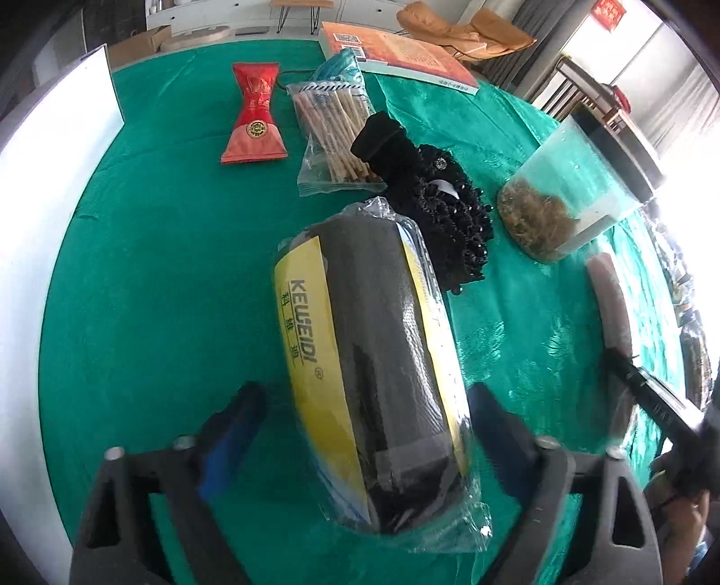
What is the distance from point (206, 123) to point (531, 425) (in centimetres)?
32.7

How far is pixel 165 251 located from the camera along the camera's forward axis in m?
0.13

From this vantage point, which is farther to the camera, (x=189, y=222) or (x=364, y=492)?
(x=189, y=222)

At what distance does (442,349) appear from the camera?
8.6 cm

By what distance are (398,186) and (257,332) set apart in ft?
0.33

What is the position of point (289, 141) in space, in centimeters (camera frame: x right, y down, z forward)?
(-5.3, -12.0, 17.0)

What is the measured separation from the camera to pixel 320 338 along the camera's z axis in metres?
0.09

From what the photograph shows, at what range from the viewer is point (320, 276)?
3.47 inches

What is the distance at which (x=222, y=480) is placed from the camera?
0.220 ft

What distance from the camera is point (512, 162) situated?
0.771 ft

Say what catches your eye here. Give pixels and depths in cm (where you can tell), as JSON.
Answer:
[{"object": "white board", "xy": [41, 216]}, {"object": "red pouch", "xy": [254, 122], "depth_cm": 14.3}, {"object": "book", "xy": [401, 54]}]

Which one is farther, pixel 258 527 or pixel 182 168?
pixel 182 168

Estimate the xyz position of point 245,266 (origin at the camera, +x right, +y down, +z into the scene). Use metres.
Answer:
(-0.061, -0.022, 0.135)

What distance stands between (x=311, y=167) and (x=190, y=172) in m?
0.09

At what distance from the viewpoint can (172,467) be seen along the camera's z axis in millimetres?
55

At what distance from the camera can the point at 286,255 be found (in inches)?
3.82

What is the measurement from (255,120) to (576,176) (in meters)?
0.21

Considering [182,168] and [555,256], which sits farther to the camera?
[555,256]
